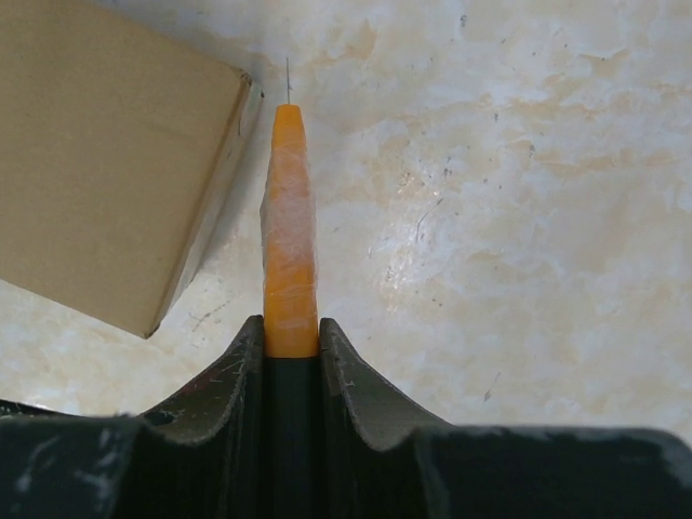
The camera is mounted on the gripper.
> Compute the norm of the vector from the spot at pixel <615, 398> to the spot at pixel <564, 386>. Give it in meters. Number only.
0.038
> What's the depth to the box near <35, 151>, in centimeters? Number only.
17.1
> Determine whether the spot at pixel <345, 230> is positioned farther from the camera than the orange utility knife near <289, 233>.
Yes
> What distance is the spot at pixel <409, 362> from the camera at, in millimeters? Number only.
316
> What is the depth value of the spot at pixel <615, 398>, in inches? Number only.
13.2
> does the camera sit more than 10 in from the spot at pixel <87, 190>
No
